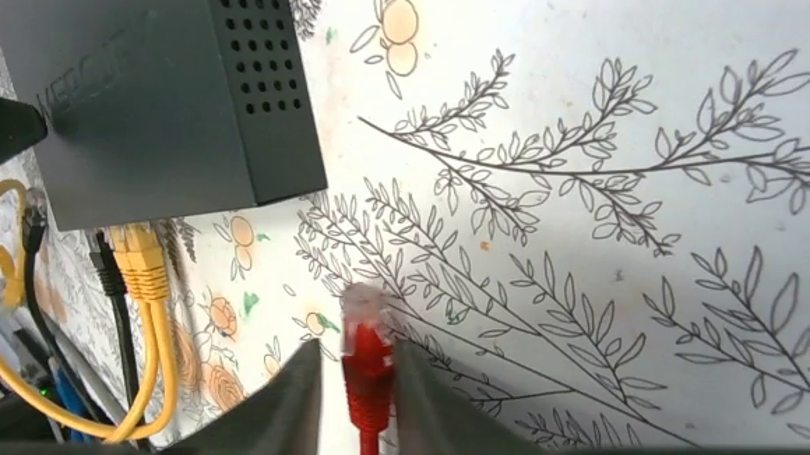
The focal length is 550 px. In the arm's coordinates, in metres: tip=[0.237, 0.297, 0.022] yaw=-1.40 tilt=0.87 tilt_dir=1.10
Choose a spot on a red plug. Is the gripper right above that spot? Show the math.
Red plug: at (367, 360)
Going straight down, the gripper lands at: (358, 354)
Offset right in the image ≈ 0.008 m
Offset up in the image ≈ 0.004 m
Image right, in the arm's axes = (cos(yaw), sin(yaw)) = (cos(-1.40), sin(-1.40)) = (0.170, -0.985)
Image up, in the arm's axes = (-sin(yaw), cos(yaw)) = (0.985, 0.170)
Move = offset right * image right + offset up * image up = 0.008 * (0.170, -0.985) + 0.004 * (0.985, 0.170) = (0.005, -0.007) m
Goal = tip + move = (0.237, 0.297) + (0.005, -0.007) = (0.242, 0.290) m
Length of the move = sqrt(0.005^2 + (-0.007)^2) = 0.009 m
Lined up (within 0.02 m)? 0.009 < 0.02, so yes
